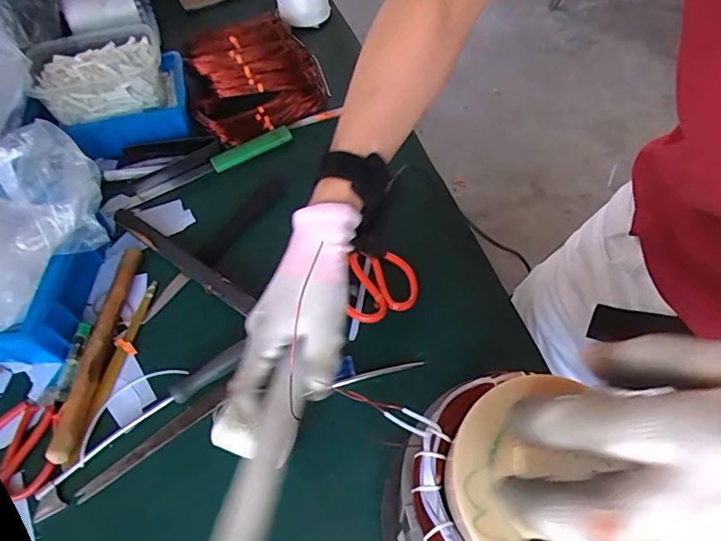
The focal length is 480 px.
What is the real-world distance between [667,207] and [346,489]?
1.147 ft

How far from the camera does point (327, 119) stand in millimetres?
712

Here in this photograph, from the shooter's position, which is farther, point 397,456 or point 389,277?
point 389,277

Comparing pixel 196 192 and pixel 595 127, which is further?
pixel 595 127

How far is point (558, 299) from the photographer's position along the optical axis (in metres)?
0.519

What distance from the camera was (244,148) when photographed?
67.1 cm

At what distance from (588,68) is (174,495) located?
1903 millimetres

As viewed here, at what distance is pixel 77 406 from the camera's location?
1.595 feet

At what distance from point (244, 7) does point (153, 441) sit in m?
0.703

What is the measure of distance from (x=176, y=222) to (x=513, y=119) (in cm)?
141.6

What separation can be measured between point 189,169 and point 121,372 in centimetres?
28.0

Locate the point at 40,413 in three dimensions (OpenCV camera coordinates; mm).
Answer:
(-329, 147, 494)

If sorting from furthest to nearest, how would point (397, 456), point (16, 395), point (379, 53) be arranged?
1. point (16, 395)
2. point (397, 456)
3. point (379, 53)

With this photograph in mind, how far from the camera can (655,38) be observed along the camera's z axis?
1772mm

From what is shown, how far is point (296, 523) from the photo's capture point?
0.436 metres

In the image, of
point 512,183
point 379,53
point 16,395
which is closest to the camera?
point 379,53

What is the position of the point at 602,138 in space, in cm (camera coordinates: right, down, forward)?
(82.4, -44.9, 163.6)

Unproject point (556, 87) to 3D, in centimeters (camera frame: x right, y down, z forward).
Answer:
(71.1, -66.3, 174.7)

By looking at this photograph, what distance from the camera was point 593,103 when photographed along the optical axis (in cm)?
169.9

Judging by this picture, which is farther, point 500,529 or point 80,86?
point 80,86

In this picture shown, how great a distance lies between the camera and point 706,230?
0.904 ft

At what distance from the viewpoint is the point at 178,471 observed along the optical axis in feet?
1.468

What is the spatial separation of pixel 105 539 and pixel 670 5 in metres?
2.426
